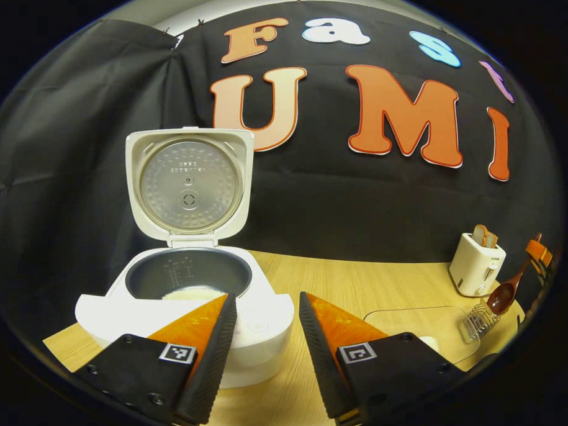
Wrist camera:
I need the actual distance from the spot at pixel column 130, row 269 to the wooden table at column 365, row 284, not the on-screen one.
The spot at pixel column 130, row 269 and the wooden table at column 365, row 284 sit about 54.1 centimeters from each other.

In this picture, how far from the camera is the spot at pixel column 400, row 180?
Judging by eye, the spot at pixel column 400, row 180 is 47.0 centimeters from the camera.

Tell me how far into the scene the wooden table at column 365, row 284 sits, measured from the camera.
The distance from the camera to the wooden table at column 365, row 284 is 48.1 centimeters.

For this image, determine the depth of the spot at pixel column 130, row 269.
In camera coordinates, the spot at pixel column 130, row 269 has a depth of 22.7 centimeters.

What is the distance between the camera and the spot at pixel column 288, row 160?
The z-distance from the camera to the spot at pixel column 288, row 160 is 52.2 centimeters.

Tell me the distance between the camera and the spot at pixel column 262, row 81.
The spot at pixel column 262, row 81 has a depth from the camera of 46.8 centimeters.

